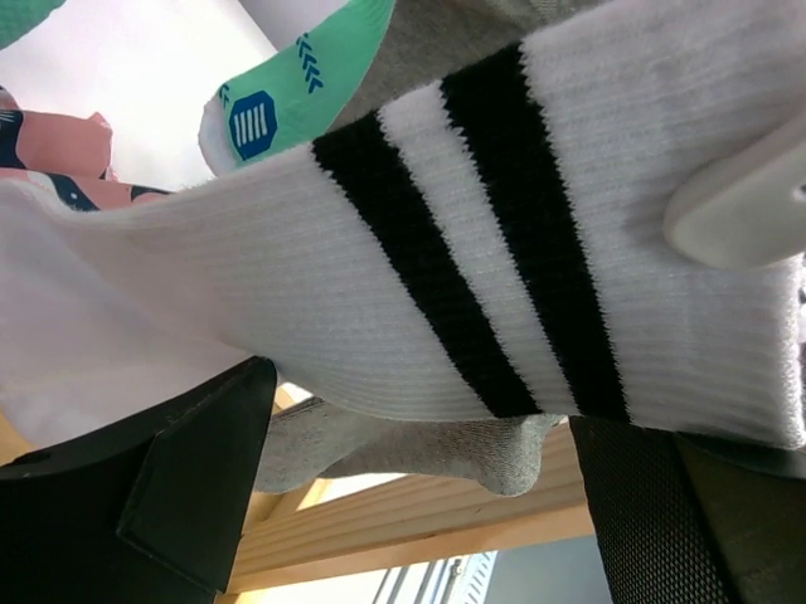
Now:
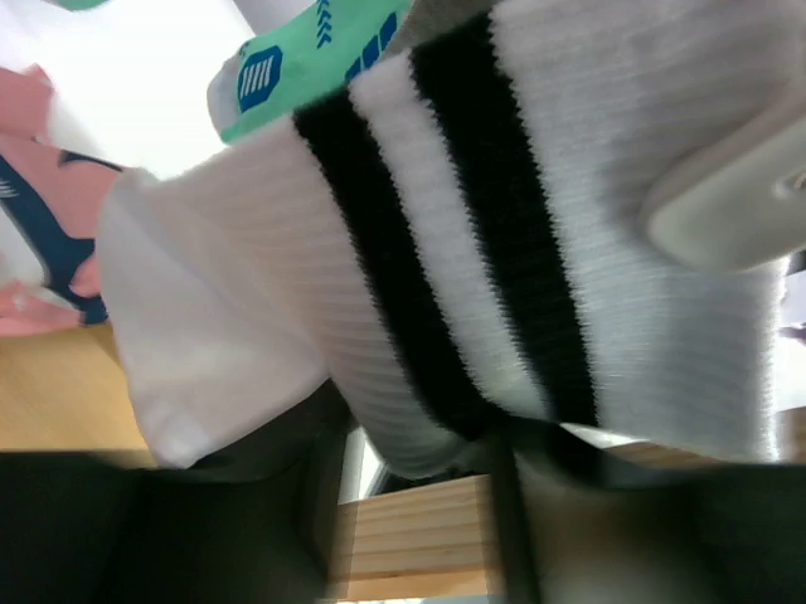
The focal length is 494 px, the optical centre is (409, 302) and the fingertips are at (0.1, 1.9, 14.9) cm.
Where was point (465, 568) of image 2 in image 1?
[494, 521]
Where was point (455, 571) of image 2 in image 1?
[486, 526]
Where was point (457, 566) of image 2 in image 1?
[487, 521]
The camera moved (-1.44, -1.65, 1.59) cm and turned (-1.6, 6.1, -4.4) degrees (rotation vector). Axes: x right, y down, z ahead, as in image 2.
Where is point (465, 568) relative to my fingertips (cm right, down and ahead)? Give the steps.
Match in image 1: (494, 521)
Lens distortion: small
Corrected for the turn = (494, 521) rotated by (1.6, -6.1, 4.4) degrees = (424, 506)
Parallax in y = 506 - 568 = -62 px
Pixels from centre = 506 - 302 = 204 px
Depth = (focal length × move down - pixels from centre × move ahead) / parallax = (494 × (-1.65) - 204 × 1.59) / (-62) = (-815.1 - 324.36) / (-62) = -1139.46 / (-62) = 18.4 cm
Right of the camera = (x - centre x) × depth / focal length = (465 - 409) × 18.4 / 494 = 2.1 cm
Down from the camera = (y - centre y) × depth / focal length = (568 - 302) × 18.4 / 494 = 9.9 cm
Offset = (right, down, depth) - fingertips = (2.1, 9.9, 18.4) - (0.1, 1.9, 14.9) = (2.0, 8.0, 3.5) cm
Between the fingers? no
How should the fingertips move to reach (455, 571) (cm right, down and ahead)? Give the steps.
Match in image 1: (486, 526)
Lens distortion: small
Corrected for the turn = (486, 526) rotated by (1.6, -6.1, 4.4) degrees = (416, 511)
Parallax in y = 511 - 571 = -60 px
Pixels from centre = 511 - 302 = 209 px
Depth = (focal length × move down - pixels from centre × move ahead) / parallax = (494 × (-1.65) - 209 × 1.59) / (-60) = (-815.1 - 332.31) / (-60) = -1147.41 / (-60) = 19.1 cm
Right of the camera = (x - centre x) × depth / focal length = (455 - 409) × 19.1 / 494 = 1.8 cm
Down from the camera = (y - centre y) × depth / focal length = (571 - 302) × 19.1 / 494 = 10.4 cm
Offset = (right, down, depth) - fingertips = (1.8, 10.4, 19.1) - (0.1, 1.9, 14.9) = (1.7, 8.5, 4.2) cm
Between the fingers? no
